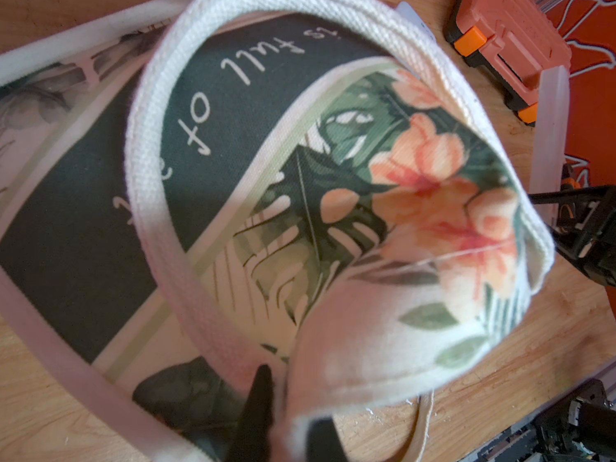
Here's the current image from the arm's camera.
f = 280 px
### What is the distance between the camera and the spot at pixel column 378, row 10?
approximately 13.7 cm

### What's the depth to the spot at pixel column 293, row 156?
approximately 13.9 cm

### For this photo, is the handle at column 155, row 153 or the spot at pixel column 592, row 88 closer to the camera?
the handle at column 155, row 153

### The spot at pixel column 233, row 379 to the spot at pixel column 302, row 443, how far?
approximately 4.1 cm

### What's the distance to the spot at pixel column 302, row 443 from the camera position?
approximately 6.7 cm

### What is the distance between the camera and the spot at pixel column 72, row 16?
approximately 23.8 cm

### The spot at pixel column 233, row 379 is how far from the camera?
approximately 9.8 cm

### depth from camera for the spot at pixel column 519, row 372
approximately 45.7 cm

